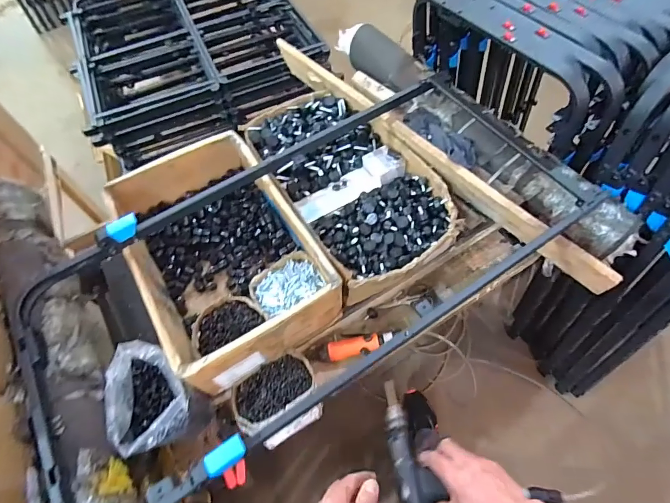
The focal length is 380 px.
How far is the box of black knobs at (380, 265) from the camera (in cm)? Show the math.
Edges: (334, 266), (448, 189)
Real size: about 32.8 cm
Size in the image = sqrt((448 - 334)^2 + (266 - 189)^2) = 138 px
Distance = focal length * real size / size in the image = 380 * 32.8 / 138 = 90.3 cm
